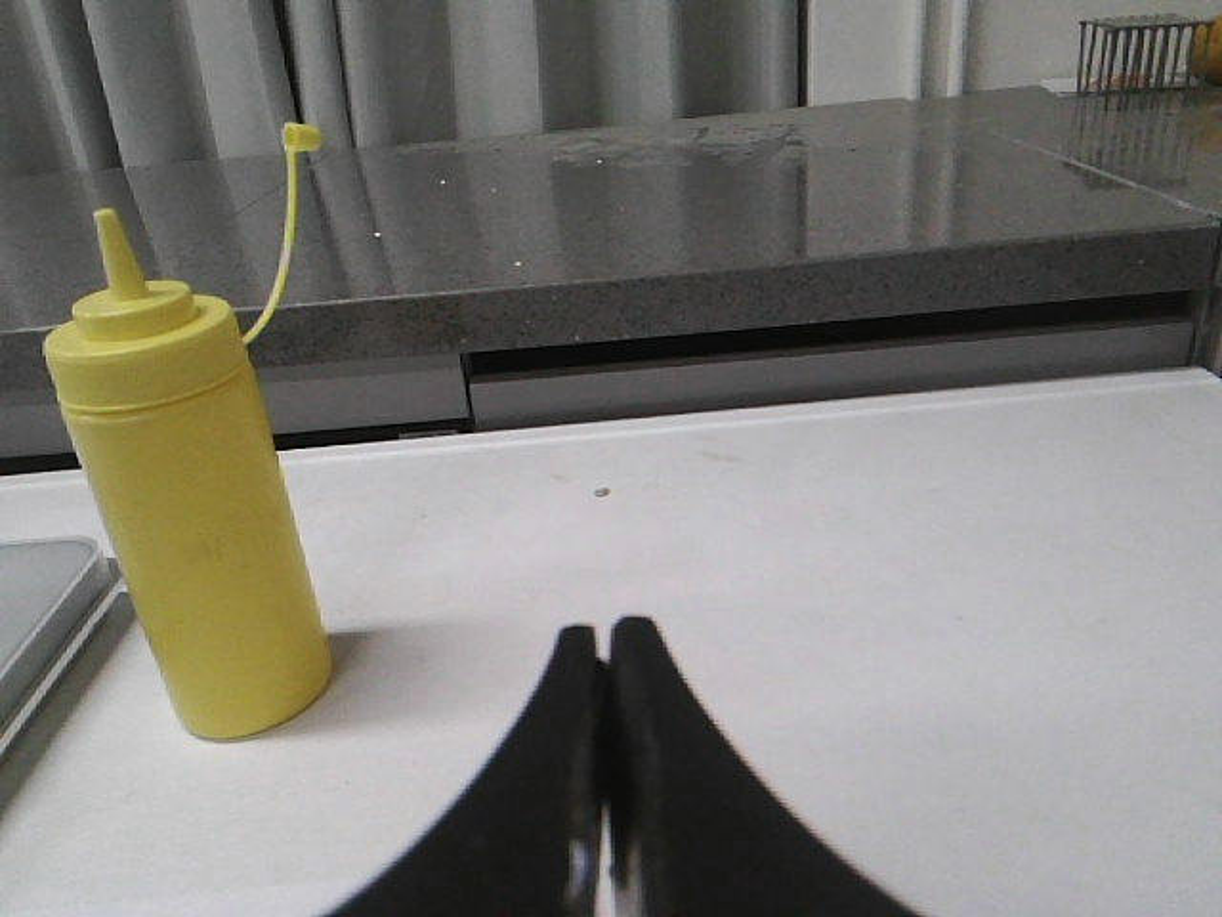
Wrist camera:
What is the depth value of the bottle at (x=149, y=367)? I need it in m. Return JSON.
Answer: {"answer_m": 0.303}
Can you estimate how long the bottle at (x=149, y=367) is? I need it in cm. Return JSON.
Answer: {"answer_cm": 19.9}
